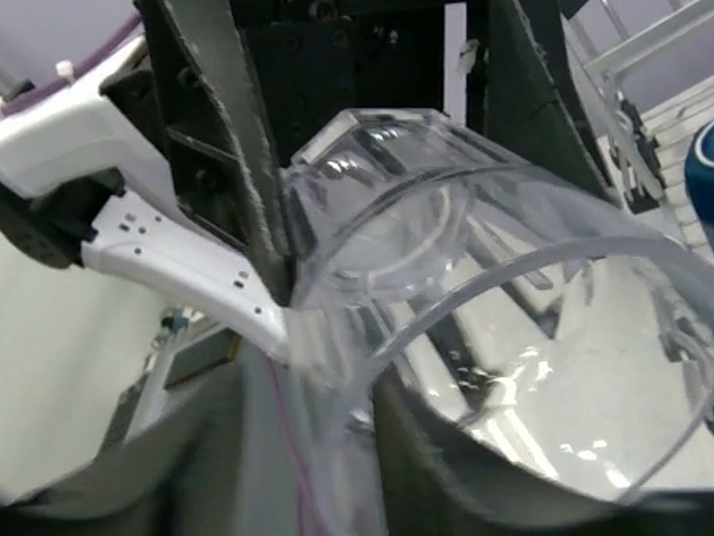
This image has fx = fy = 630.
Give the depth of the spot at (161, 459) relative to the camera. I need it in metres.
0.086 metres.

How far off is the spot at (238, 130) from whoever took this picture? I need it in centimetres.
14.0 centimetres.

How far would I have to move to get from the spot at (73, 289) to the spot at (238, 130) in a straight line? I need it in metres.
2.728 metres.

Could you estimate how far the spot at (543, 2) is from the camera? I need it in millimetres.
171 millimetres.

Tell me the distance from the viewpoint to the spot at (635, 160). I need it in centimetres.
44.2 centimetres.

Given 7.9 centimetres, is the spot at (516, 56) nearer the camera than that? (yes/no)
No.

